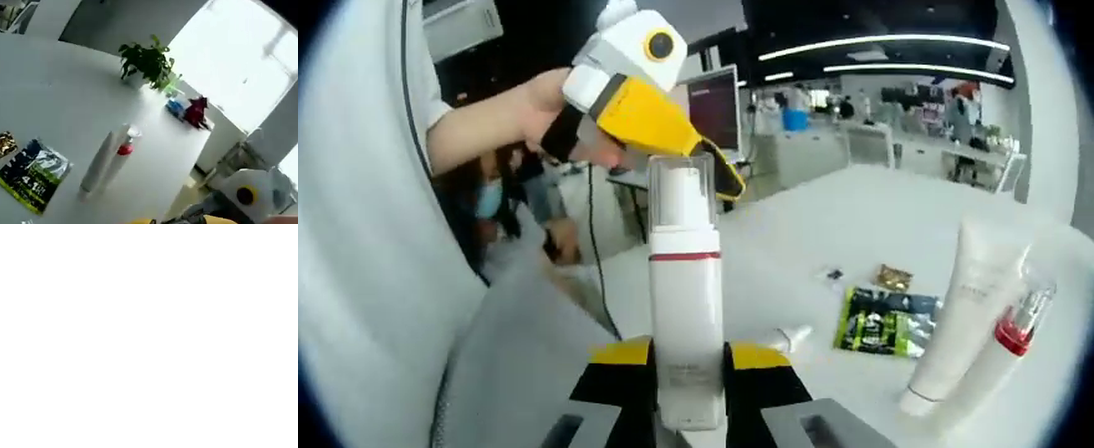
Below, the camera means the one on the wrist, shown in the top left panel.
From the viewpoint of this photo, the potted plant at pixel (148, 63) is 40.3 in away.
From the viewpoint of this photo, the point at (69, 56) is 36.9 in away.
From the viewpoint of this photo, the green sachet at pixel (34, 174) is 11.0 in away.
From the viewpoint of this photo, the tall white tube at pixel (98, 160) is 10.4 in away.
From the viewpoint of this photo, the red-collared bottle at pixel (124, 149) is 12.4 in away.
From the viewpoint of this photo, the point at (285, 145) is 74.8 in away.
